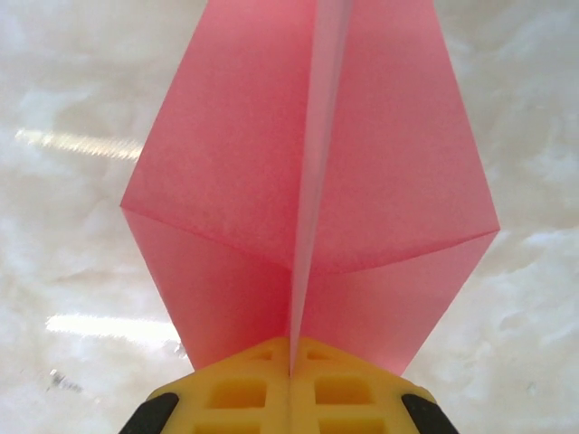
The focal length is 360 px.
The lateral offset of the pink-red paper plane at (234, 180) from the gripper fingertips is 2.0 centimeters to the left.
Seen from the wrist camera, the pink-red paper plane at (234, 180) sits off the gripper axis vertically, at 2.9 centimeters up.
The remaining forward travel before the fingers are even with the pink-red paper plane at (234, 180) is 5.4 centimeters.
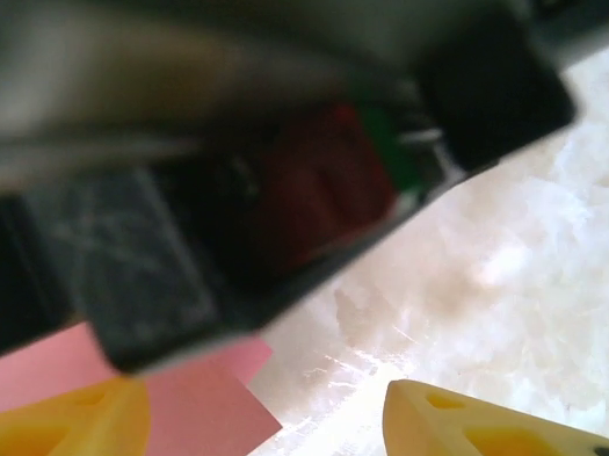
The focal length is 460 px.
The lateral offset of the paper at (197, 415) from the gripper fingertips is 2.1 centimeters to the left.
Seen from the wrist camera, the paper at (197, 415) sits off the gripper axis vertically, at 3.9 centimeters down.
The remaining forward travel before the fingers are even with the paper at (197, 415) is 3.1 centimeters.
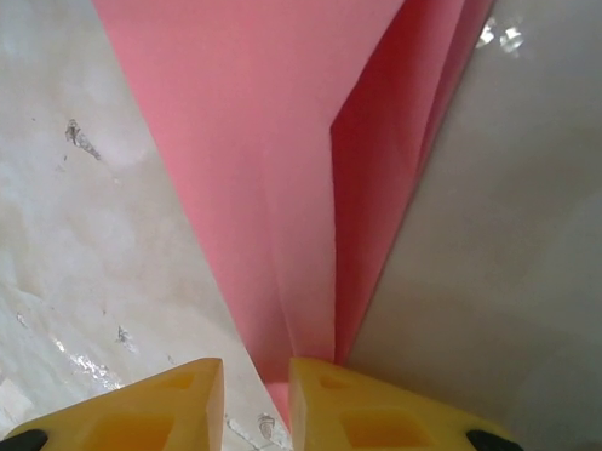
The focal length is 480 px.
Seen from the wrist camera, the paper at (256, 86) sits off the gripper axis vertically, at 5.5 centimeters up.
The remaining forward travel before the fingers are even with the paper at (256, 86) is 1.2 centimeters.
